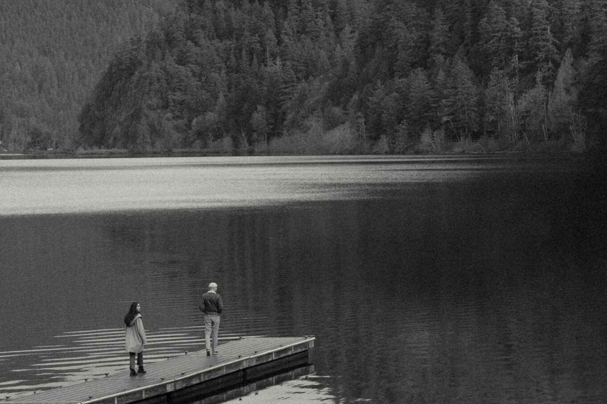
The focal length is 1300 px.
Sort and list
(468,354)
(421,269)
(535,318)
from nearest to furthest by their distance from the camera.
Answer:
(468,354) → (535,318) → (421,269)

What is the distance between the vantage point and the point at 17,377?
4180 centimetres

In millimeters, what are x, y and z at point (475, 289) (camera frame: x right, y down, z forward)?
(8246, 4230, 62847)

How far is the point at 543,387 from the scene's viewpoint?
3878 cm

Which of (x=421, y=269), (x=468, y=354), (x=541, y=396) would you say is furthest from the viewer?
(x=421, y=269)

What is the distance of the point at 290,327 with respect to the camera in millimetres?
52559

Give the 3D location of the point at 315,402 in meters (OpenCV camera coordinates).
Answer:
(0.34, 5.77, 37.52)

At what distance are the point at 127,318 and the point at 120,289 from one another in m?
26.9

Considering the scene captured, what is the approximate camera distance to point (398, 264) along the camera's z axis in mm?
74759

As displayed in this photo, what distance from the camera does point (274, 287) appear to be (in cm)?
6566

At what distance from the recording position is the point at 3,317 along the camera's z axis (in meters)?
56.1

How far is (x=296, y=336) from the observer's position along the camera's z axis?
4966 cm

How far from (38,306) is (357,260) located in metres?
23.2

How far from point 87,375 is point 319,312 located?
1678cm

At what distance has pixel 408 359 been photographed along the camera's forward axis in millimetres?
44160

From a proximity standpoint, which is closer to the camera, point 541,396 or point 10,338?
point 541,396

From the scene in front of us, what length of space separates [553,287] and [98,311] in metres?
22.1

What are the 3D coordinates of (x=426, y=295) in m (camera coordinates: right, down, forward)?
(5.80, 4.39, 61.43)

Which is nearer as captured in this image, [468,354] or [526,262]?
[468,354]

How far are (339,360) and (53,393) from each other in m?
11.9

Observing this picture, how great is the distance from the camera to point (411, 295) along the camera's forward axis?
61.3 meters

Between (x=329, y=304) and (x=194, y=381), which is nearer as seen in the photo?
(x=194, y=381)

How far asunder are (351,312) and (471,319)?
18.7 feet
